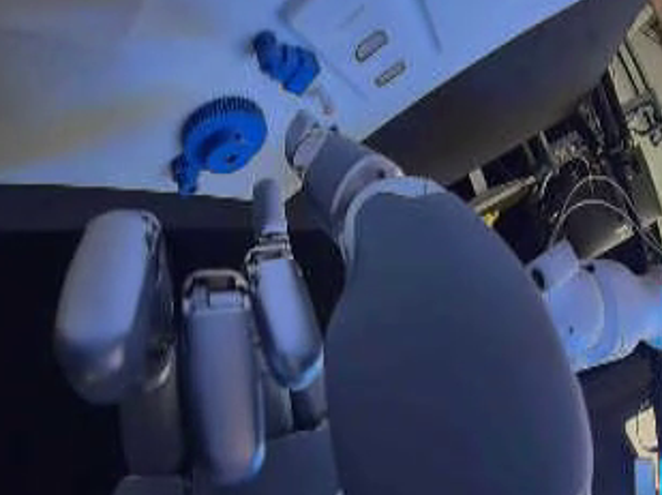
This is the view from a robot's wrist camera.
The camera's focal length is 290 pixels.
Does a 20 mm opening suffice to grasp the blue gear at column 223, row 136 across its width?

no

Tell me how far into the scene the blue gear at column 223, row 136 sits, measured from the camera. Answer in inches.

About 6.9 in from the camera.

